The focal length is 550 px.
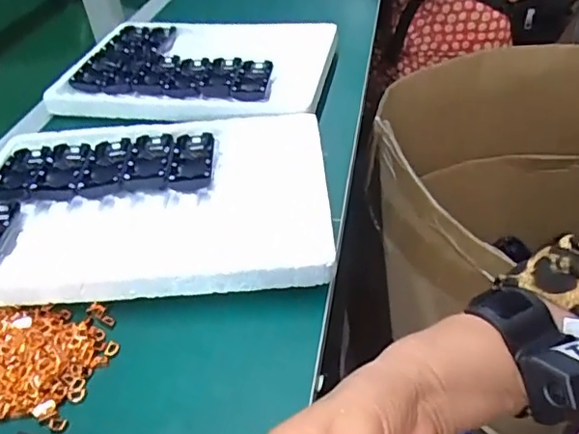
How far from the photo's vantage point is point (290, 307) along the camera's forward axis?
0.44 meters

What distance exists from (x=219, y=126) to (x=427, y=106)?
1.647ft

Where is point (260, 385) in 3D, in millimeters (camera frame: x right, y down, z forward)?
(-21, 123, 398)

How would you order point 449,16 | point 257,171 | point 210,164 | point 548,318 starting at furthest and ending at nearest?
point 449,16
point 257,171
point 210,164
point 548,318

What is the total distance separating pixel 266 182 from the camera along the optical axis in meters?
0.63

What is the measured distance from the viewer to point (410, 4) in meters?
1.02

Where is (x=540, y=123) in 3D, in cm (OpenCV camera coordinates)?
(48.5, -18.0, 105.2)

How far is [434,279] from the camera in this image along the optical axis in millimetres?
653

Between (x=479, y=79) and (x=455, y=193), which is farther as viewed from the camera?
(x=455, y=193)

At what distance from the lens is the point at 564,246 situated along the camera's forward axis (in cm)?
35.1

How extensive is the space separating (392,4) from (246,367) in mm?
855

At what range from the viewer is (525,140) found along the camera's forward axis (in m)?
1.09

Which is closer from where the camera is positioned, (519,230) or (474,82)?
(474,82)

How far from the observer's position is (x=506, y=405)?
0.990 feet

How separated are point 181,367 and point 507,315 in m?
0.23

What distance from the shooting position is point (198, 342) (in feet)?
1.36

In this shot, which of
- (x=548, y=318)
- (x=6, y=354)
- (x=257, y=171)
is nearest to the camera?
(x=548, y=318)

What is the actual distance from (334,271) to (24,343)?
24.3 centimetres

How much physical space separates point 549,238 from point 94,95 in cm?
96.3

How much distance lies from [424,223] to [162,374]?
0.37 meters

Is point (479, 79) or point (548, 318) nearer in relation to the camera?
point (548, 318)

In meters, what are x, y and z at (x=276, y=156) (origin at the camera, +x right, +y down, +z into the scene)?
(-0.015, -0.068, 0.612)

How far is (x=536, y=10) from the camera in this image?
1.06m
